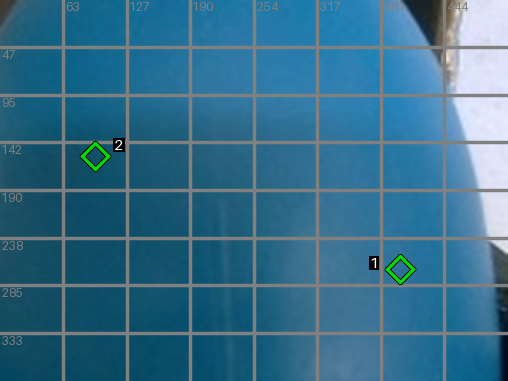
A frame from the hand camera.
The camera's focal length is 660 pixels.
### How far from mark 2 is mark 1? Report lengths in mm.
31

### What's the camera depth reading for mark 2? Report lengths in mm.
63

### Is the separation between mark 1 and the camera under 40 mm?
No

